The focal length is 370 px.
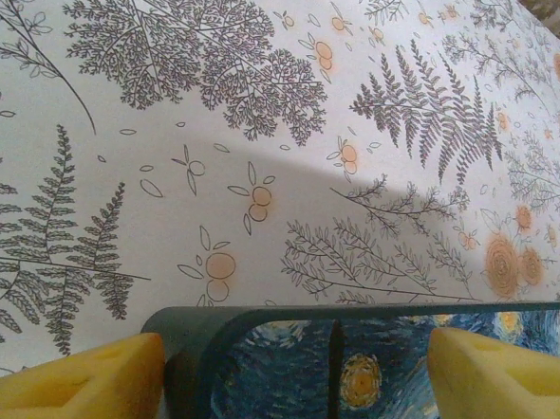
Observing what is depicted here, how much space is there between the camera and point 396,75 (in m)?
0.24

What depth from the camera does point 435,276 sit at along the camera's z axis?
0.22 m

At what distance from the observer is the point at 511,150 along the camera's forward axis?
298 millimetres

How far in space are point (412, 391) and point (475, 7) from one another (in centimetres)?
33.5

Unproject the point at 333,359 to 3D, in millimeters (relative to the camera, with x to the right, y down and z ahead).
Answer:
(13, 35, 86)

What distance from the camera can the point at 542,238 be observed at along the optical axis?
0.30m

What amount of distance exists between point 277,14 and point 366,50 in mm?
63

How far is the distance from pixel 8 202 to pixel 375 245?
163 mm

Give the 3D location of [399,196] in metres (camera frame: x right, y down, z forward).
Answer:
(0.071, -0.008, 0.218)

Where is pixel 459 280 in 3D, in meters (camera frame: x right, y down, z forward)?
(0.116, 0.046, 0.233)

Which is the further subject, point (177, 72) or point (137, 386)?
point (177, 72)

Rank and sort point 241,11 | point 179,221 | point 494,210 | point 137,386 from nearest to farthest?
1. point 137,386
2. point 179,221
3. point 241,11
4. point 494,210

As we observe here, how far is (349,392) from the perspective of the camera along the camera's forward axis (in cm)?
8.7

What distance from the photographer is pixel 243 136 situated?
0.17 meters

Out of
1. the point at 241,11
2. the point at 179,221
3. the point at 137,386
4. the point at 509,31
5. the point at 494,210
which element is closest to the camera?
the point at 137,386

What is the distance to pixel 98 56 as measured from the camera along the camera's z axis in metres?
0.14

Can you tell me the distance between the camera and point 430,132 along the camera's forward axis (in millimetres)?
245

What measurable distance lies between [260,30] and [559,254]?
0.31 m

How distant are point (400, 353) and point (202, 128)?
118 millimetres

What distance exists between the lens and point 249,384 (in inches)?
3.00

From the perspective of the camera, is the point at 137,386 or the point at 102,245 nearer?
the point at 137,386

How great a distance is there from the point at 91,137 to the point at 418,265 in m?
0.18

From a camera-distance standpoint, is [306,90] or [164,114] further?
[306,90]
